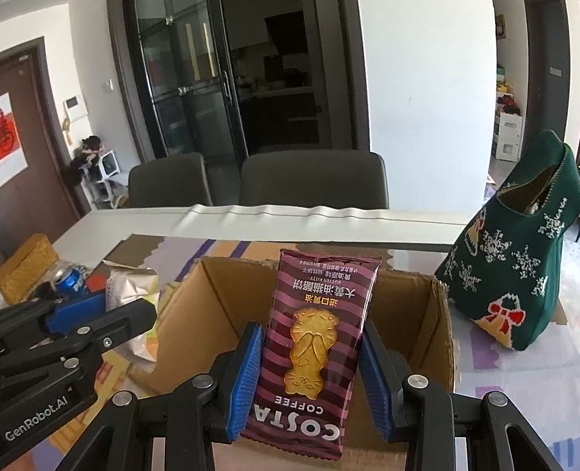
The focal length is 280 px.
lens-to-point at (195, 48) distance: 52.2 inches
estimated depth of the point at (290, 464): 8.5 inches
deeper object, the point at (326, 391) vs the point at (522, 240): the point at (522, 240)
which farther the point at (516, 210) vs the point at (256, 118): the point at (256, 118)
the point at (82, 286) z distance from camera: 16.3 inches
